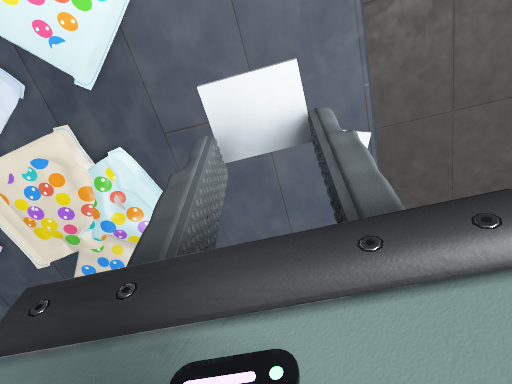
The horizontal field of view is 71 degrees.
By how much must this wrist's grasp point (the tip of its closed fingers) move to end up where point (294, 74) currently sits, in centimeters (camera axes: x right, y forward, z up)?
(1.2, -2.0, 2.9)

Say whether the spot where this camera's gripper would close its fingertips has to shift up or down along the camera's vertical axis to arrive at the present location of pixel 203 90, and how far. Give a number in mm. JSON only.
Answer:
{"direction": "up", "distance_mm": 23}

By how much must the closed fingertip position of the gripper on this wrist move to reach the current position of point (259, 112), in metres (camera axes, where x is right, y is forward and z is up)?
(-0.003, -0.011, 0.014)

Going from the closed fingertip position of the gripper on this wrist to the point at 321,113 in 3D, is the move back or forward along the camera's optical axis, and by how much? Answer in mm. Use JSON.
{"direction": "back", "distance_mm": 20}

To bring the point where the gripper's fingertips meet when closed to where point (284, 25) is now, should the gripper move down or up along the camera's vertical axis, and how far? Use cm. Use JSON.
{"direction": "up", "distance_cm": 14.9}

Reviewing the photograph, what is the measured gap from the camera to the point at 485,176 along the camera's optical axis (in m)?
1.345

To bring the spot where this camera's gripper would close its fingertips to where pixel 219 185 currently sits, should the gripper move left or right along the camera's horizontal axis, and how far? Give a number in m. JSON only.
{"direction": "left", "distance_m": 0.022}

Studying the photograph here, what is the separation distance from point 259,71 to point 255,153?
0.133ft

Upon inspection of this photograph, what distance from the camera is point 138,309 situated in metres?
0.069

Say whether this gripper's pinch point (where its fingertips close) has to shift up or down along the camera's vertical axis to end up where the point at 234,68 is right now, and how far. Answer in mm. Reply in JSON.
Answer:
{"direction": "up", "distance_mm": 112}

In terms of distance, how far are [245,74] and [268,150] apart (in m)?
0.039

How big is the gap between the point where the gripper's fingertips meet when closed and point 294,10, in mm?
245

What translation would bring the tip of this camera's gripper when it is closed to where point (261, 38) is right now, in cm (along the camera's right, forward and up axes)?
(0.1, 19.6, 13.8)

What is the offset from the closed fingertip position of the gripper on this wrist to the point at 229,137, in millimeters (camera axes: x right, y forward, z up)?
(-18, -5, 3)

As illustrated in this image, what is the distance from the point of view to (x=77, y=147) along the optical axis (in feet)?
1.443

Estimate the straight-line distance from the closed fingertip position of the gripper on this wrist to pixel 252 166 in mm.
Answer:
271

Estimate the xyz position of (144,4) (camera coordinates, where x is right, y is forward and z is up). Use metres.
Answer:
(-0.114, 0.366, 0.191)

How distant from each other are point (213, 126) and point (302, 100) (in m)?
0.045

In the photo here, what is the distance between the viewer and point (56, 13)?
368mm

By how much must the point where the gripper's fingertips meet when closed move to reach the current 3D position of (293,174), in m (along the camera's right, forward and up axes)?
(0.043, 0.275, -0.002)
